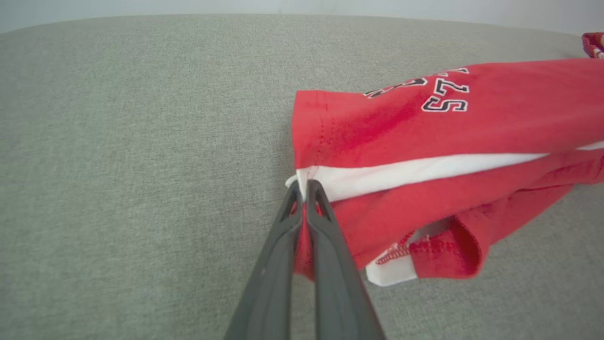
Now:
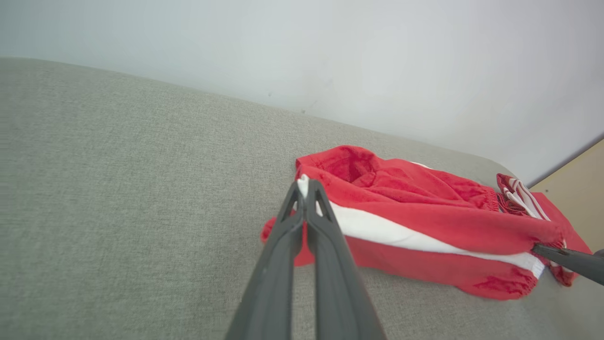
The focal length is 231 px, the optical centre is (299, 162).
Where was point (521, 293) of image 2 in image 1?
out of view
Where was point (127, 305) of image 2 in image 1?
[148, 208]
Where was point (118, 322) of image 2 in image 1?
[141, 224]
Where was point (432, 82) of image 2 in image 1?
out of view
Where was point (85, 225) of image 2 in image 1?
[96, 143]
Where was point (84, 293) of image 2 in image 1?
[104, 202]
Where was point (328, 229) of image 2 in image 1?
on the gripper
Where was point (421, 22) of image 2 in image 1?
out of view
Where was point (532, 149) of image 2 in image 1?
out of view
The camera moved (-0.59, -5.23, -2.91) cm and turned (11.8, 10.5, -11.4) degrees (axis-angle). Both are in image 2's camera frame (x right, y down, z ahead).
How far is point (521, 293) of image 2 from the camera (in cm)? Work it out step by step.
Match in image 1: out of view, so can't triangulate
Estimated depth ≈ 21.4 cm
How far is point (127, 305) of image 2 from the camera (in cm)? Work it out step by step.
Match in image 1: (148, 208)
Lens distortion: too large to triangulate
Estimated depth ≈ 12.4 cm
